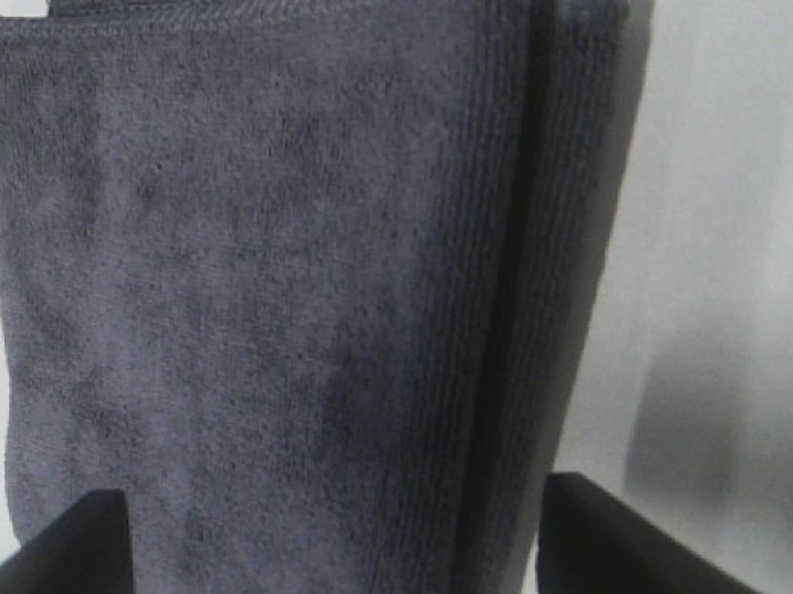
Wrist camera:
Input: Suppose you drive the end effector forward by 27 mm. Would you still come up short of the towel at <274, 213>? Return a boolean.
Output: true
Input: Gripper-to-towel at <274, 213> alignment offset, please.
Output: left: 9 mm, up: 42 mm
